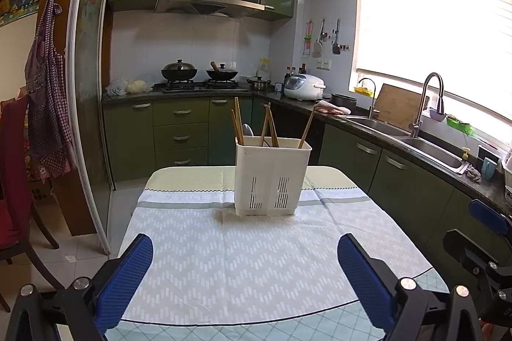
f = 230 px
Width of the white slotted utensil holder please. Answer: 0.137 m.
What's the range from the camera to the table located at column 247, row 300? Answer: 0.289 m.
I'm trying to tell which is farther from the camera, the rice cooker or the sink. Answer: The rice cooker.
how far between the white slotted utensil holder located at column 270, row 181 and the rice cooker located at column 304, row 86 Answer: 1.388 m.
